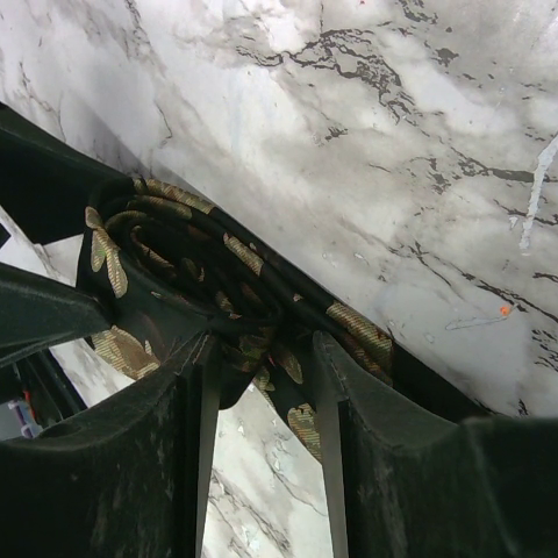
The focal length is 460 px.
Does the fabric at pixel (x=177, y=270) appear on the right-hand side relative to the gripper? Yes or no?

no

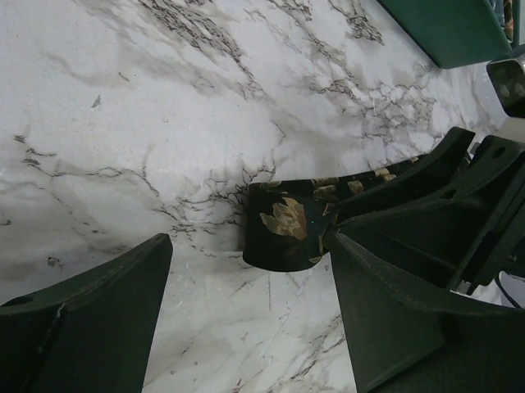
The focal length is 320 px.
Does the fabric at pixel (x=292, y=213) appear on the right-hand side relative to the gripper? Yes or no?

yes

